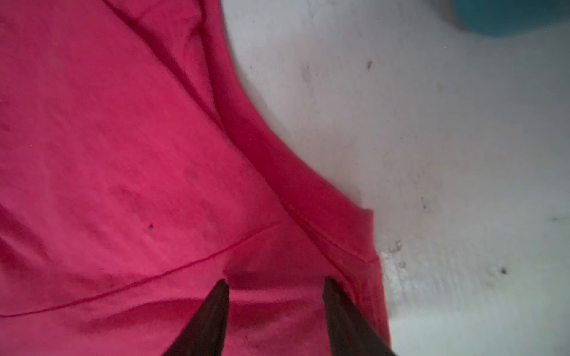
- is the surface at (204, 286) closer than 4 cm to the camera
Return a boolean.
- false
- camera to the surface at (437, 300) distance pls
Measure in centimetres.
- The estimated depth of the surface at (437, 300) from the camera is 8.9 cm.
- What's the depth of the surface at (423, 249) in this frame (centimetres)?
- The depth of the surface at (423, 249) is 8.7 cm.
